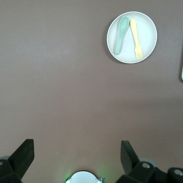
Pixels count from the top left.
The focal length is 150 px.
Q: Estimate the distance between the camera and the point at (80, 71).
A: 64.7 centimeters.
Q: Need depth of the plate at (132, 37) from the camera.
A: 61.9 centimeters.
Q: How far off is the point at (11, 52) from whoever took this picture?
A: 63.9 centimeters.
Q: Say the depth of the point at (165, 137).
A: 68.5 centimeters.
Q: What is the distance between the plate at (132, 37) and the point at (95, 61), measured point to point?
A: 18.2 centimeters.
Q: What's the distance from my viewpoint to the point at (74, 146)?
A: 70.7 centimeters.
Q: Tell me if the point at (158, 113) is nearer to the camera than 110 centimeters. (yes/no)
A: Yes.
